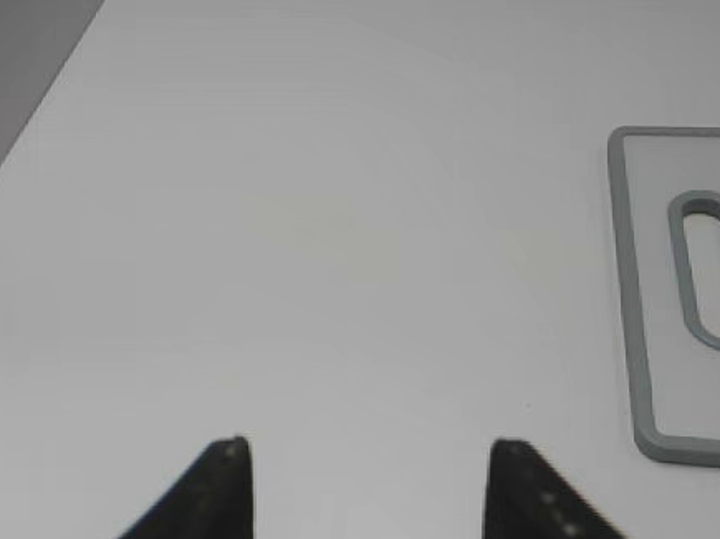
How far in the gripper's pointing direction does the grey handle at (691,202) lie beyond the fingertips? Report lengths in mm. No need to be exact. ~347 millimeters
Am I to the right of the grey handle, meaning I should slide left? no
